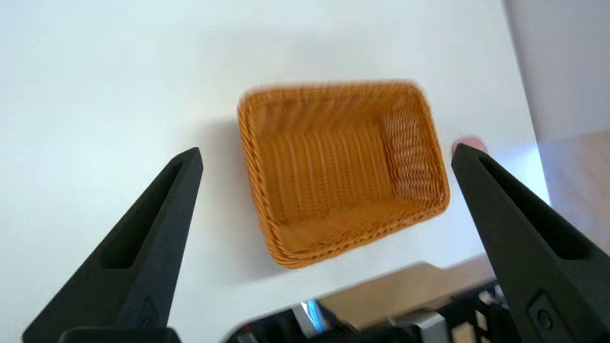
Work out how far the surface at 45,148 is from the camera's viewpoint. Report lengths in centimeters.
36 cm
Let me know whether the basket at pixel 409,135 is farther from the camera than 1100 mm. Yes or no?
no
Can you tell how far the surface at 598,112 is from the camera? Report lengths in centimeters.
68 cm
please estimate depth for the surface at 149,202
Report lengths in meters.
0.09 m
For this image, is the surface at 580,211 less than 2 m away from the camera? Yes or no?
yes
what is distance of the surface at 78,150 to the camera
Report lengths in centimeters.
37 cm
